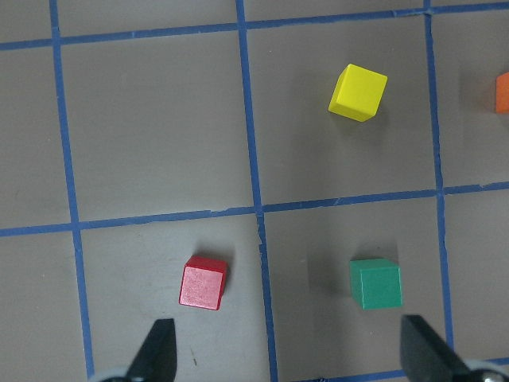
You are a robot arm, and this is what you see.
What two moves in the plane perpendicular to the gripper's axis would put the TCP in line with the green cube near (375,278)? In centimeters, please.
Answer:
right 12.8 cm / down 7.7 cm
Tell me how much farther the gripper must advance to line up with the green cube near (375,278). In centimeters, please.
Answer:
27.4 cm
